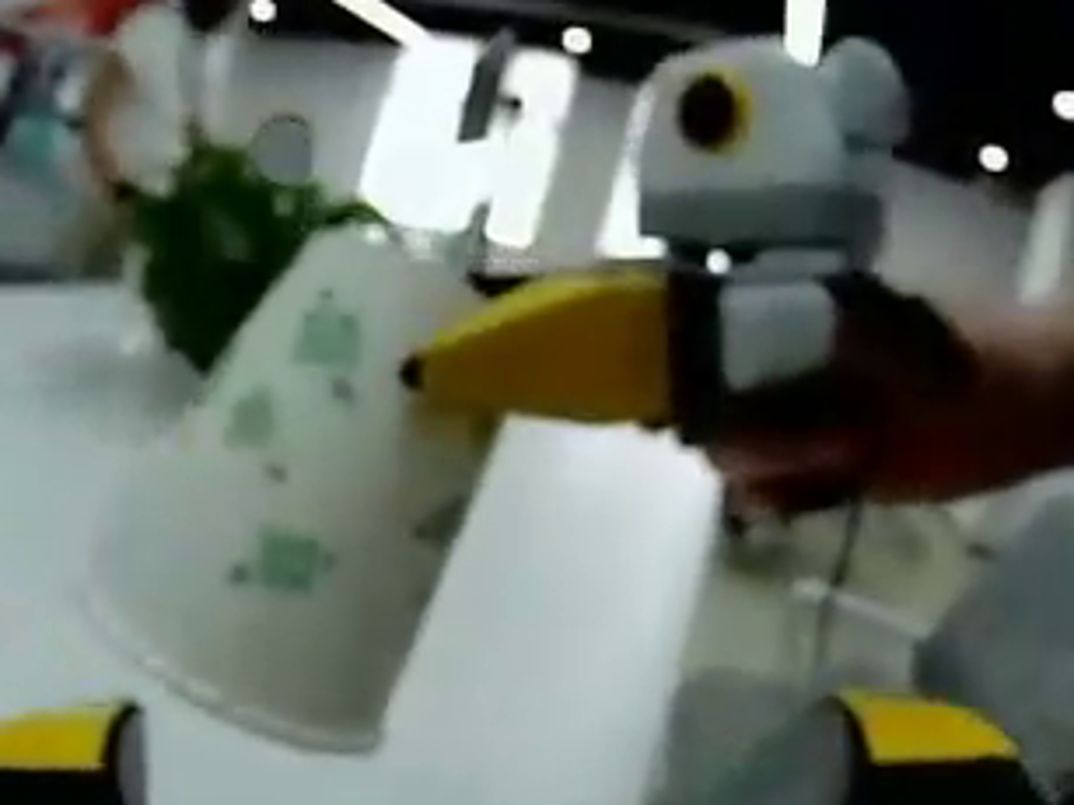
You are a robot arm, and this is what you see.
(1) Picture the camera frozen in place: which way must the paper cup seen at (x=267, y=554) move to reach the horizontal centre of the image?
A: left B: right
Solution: B: right
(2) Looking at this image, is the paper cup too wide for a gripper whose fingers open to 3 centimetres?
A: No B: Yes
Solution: B: Yes
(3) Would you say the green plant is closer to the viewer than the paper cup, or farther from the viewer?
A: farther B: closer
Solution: A: farther
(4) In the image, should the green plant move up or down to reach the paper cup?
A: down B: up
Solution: A: down
